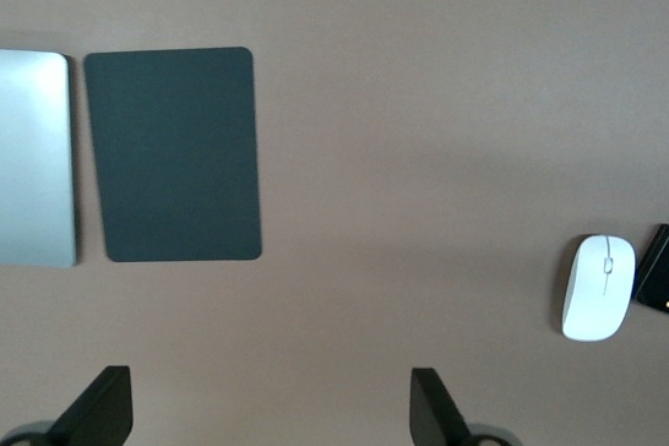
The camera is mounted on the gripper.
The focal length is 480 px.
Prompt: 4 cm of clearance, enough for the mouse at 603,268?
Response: nope

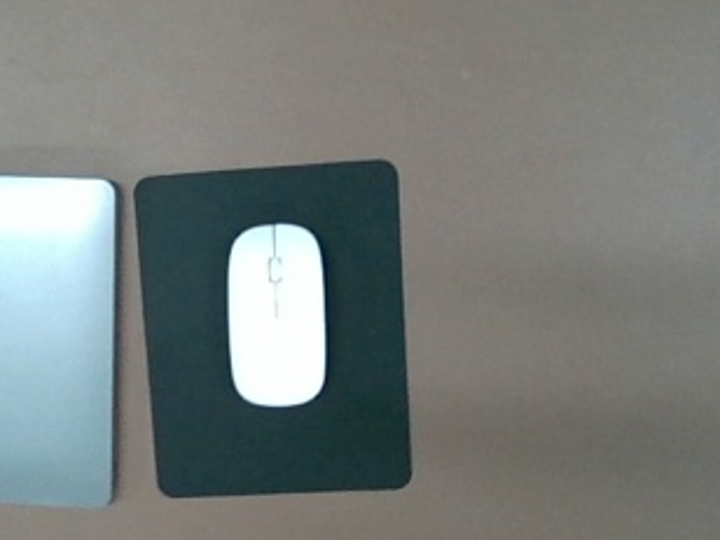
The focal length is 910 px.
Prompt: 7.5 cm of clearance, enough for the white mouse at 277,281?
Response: yep

